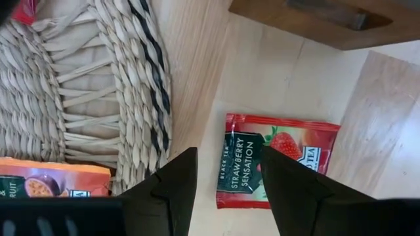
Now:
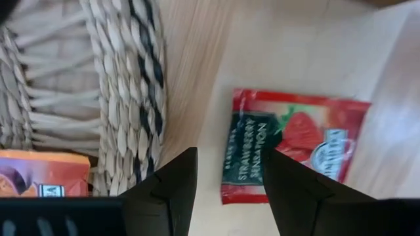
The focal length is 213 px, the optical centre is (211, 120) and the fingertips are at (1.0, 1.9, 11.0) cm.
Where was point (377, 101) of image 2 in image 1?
[346, 125]
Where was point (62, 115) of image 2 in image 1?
[89, 135]
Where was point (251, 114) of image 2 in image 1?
[241, 134]
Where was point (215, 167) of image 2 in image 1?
[211, 177]
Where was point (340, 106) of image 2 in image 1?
[315, 128]
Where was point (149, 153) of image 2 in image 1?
[157, 165]
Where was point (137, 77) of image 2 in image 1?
[149, 106]
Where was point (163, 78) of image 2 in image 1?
[169, 106]
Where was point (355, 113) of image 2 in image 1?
[327, 133]
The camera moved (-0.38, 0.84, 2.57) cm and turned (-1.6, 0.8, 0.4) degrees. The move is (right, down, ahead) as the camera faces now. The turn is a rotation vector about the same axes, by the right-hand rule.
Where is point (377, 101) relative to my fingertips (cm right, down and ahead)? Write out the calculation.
Same point in image 1: (346, 125)
Lens distortion: small
Corrected for the turn = (346, 125) rotated by (1.6, -0.8, -0.4) degrees = (342, 118)
Parallax in x = 342 - 377 = -35 px
Pixels from centre = 342 - 211 = 131 px
Depth = (focal length × move right - pixels from centre × move ahead) / parallax = (213 × (-0.38) - 131 × 2.57) / (-35) = (-80.94 - 336.67) / (-35) = -417.61 / (-35) = 11.9 cm
Right of the camera = (x - centre x) × depth / focal length = (377 - 211) × 11.9 / 213 = 9.3 cm
Down from the camera = (y - centre y) × depth / focal length = (101 - 120) × 11.9 / 213 = -1.1 cm
From the fingertips = (right, down, depth) - fingertips = (9.3, -1.1, 11.9) - (1.0, 1.9, 11.0) = (8.3, -3.0, 0.9) cm
Between the fingers? no
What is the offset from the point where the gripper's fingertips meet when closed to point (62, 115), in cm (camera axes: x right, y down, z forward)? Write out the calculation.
Same point in image 1: (89, 135)
Lens distortion: small
Corrected for the turn = (89, 135) rotated by (1.6, -0.8, -0.4) degrees = (85, 130)
Parallax in x = 85 - 62 = 23 px
Pixels from centre = 85 - 211 = -126 px
Depth = (focal length × move right - pixels from centre × move ahead) / parallax = (213 × (-0.38) - (-126) × 2.57) / 23 = (-80.94 - (-323.82)) / 23 = 242.88 / 23 = 10.6 cm
Right of the camera = (x - centre x) × depth / focal length = (62 - 211) × 10.6 / 213 = -7.4 cm
Down from the camera = (y - centre y) × depth / focal length = (115 - 120) × 10.6 / 213 = -0.2 cm
From the fingertips = (right, down, depth) - fingertips = (-7.4, -0.2, 10.6) - (1.0, 1.9, 11.0) = (-8.4, -2.1, -0.4) cm
Between the fingers? no
